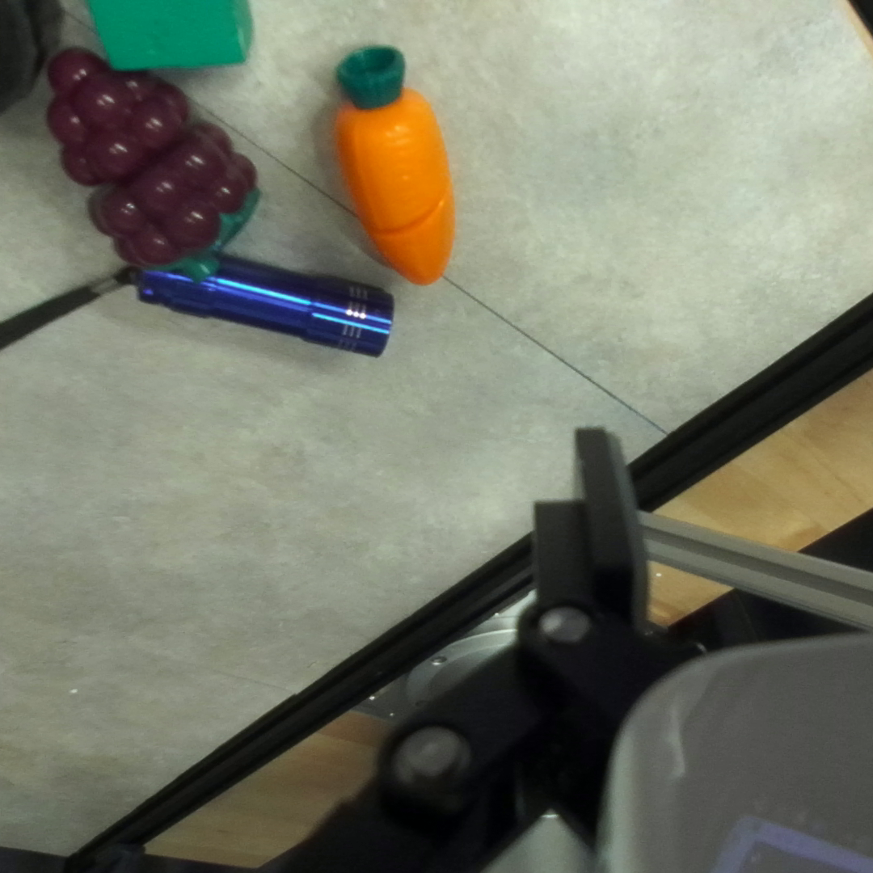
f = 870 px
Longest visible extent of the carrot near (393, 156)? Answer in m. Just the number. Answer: 0.078
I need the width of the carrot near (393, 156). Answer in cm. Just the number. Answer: 3.2
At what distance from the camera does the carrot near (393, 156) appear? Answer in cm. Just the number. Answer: 26.7
